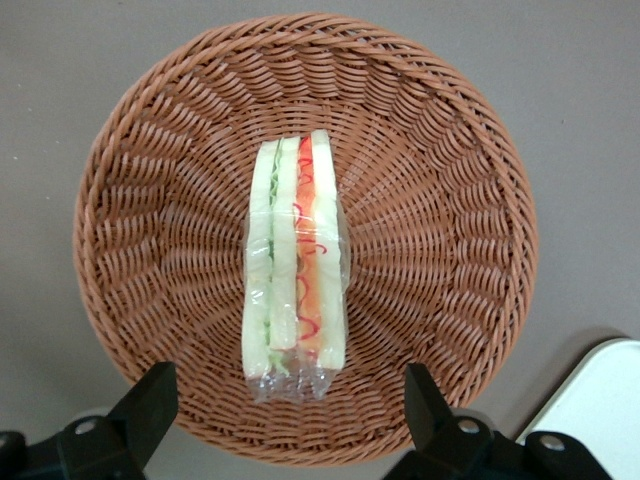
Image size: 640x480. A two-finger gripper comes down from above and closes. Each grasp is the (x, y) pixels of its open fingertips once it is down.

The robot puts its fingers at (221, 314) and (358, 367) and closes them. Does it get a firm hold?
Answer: Yes

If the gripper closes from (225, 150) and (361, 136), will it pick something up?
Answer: No

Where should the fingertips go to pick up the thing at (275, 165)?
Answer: [[219, 298], [378, 296]]

